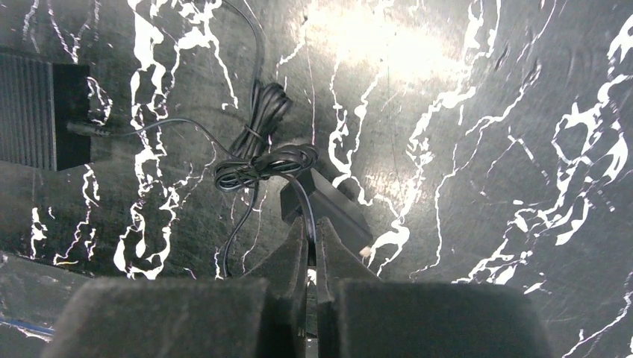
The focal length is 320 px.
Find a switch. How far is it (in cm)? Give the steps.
Position in the image: (30, 112)
Edge pixels: (49, 63), (49, 170)
Size in the image = 170 - 63 = 107 px
True size ≈ 6.4 cm
Depth = focal length × true size / size in the image = 320 × 6.4 / 107 = 19.1 cm
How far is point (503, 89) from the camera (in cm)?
20.0
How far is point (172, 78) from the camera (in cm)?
20.6
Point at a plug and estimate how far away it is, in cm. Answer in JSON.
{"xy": [83, 128], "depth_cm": 20.2}
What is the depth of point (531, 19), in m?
0.188
